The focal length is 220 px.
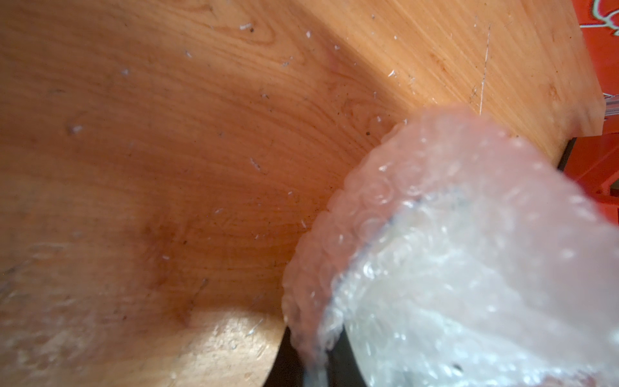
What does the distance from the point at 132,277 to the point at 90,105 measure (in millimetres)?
58

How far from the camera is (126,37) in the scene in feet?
0.250

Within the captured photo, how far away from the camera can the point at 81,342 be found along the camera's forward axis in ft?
0.244

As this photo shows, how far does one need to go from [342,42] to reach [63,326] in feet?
0.538

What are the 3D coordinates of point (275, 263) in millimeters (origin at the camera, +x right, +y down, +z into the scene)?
(-18, 35, 109)

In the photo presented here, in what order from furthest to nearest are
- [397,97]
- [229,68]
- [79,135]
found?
[397,97] > [229,68] > [79,135]

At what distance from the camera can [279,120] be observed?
10.6 centimetres

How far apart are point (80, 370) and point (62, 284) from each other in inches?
1.16

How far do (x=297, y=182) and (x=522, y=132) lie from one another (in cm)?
29.8

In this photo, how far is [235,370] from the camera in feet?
0.332

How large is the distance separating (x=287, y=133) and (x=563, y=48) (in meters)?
0.456

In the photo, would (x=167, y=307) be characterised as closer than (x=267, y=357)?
Yes

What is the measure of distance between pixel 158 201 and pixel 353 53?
0.399 ft

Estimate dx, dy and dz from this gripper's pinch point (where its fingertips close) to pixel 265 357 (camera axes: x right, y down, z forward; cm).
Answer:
(-2.3, 2.9, 1.3)

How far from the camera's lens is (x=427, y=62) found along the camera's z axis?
0.160 meters

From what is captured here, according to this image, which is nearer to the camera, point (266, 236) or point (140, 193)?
point (140, 193)

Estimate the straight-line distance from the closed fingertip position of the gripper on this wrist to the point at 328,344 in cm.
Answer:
2.8

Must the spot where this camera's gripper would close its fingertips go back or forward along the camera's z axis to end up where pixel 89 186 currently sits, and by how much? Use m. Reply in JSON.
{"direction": "back", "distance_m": 0.022}

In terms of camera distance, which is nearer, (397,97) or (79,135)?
(79,135)

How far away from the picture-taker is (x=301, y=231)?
0.115 m

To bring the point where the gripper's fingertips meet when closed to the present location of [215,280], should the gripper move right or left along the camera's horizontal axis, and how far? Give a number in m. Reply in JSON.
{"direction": "left", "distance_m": 0.042}

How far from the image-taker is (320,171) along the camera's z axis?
0.391 ft

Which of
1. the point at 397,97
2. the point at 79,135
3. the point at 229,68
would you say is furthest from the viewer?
the point at 397,97

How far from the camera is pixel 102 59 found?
0.241 feet

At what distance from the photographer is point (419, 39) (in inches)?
6.05

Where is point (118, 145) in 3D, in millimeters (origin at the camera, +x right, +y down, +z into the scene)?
(-68, -14, 77)

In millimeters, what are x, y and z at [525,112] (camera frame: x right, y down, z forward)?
(255, -85, 256)
